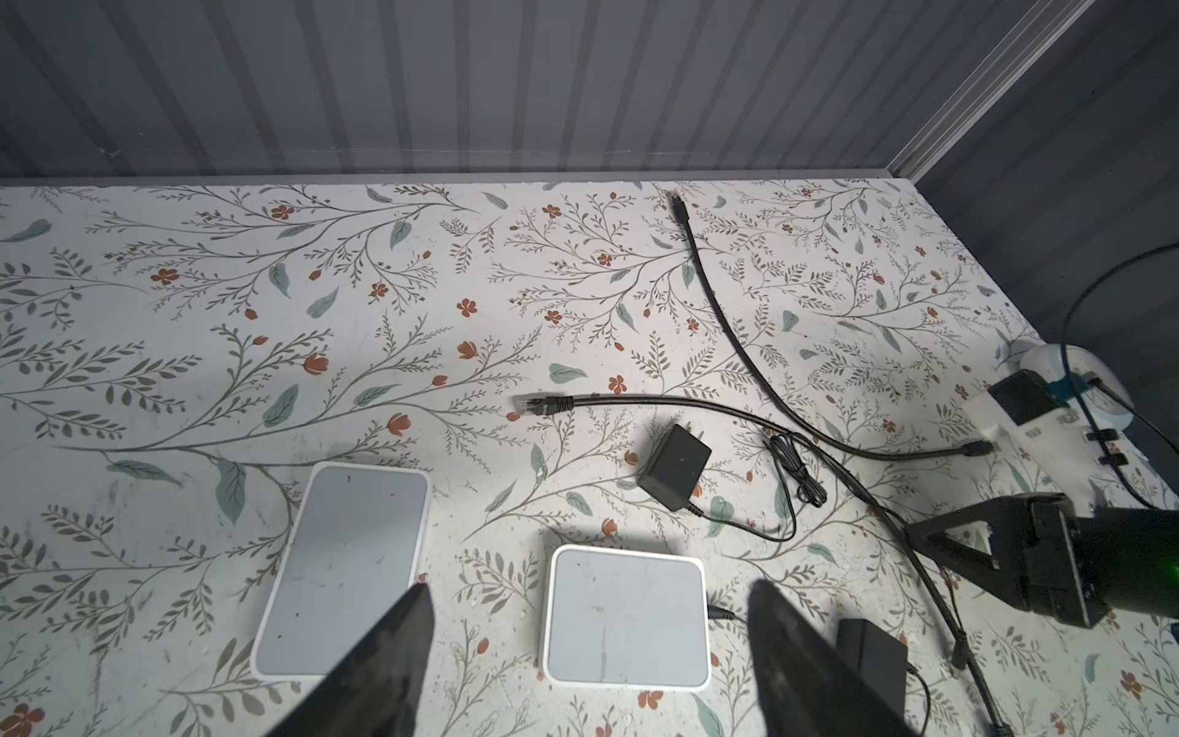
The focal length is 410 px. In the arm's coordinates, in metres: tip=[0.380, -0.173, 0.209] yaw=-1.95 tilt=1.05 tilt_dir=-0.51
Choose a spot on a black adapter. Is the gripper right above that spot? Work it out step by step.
Black adapter: pixel (669, 477)
Spot straight below the gripper: (518, 636)
Offset right in the image ≈ 0.098 m
Offset up in the image ≈ 0.091 m
Image right, in the arm's axes = (cos(yaw), sin(yaw)) = (cos(-1.95), sin(-1.95)) = (-0.370, -0.929)
Image up, in the arm's axes = (-sin(yaw), cos(yaw)) = (0.929, -0.370)
Move = offset right * image right + offset up * image up = 0.098 * (-0.370, -0.929) + 0.091 * (0.929, -0.370) = (0.048, -0.125) m
New position = tip + move = (0.380, -0.173) + (0.048, -0.125) = (0.428, -0.298) m
Distance to move = sqrt(0.048^2 + (-0.125)^2) = 0.134 m
Lined up (within 0.02 m)? 0.134 >= 0.02, so no
